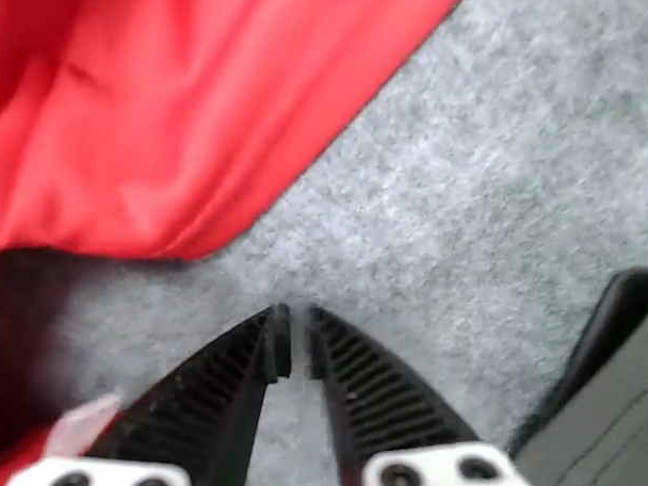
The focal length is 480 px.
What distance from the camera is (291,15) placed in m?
0.097

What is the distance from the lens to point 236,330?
0.115m

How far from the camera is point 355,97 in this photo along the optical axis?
0.108 m

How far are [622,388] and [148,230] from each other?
129mm

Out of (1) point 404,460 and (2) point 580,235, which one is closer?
(1) point 404,460

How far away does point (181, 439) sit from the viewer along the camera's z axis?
0.273 feet

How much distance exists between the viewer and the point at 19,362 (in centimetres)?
12.3

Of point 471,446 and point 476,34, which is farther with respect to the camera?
point 476,34

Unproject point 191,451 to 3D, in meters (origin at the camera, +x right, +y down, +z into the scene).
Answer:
(-0.022, 0.035, 0.081)

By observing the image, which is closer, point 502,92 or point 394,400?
point 394,400

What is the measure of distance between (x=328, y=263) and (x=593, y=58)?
0.079 metres

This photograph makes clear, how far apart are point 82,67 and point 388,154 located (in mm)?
69

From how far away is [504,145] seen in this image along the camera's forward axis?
0.390ft

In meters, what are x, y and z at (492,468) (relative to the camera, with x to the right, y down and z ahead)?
(0.026, 0.035, 0.076)

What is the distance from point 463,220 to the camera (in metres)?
0.123

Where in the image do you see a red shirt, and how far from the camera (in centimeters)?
(161, 109), 10.0 centimeters

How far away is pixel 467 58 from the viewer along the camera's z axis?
0.112m
